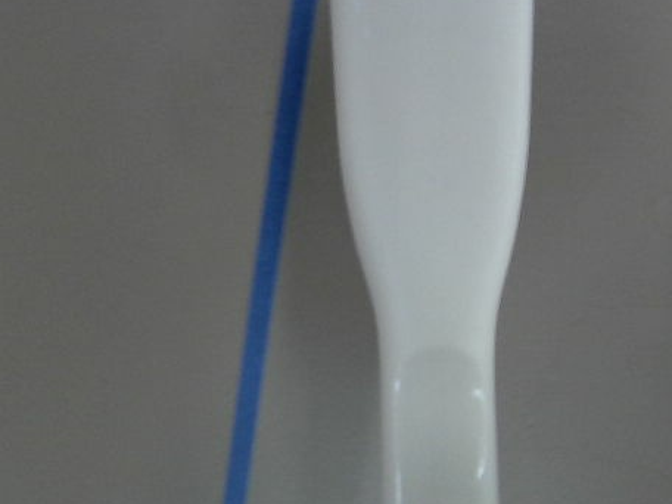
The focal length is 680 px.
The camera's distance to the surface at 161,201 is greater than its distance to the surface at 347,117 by 0.162 m.
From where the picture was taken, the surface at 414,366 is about 0.130 m away.
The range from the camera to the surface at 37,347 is 0.311 m.
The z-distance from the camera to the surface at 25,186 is 0.296 m.
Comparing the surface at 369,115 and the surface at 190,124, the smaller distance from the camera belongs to the surface at 369,115.
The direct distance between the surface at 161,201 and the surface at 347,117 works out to 0.179 m.
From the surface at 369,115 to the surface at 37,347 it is 0.240 m.
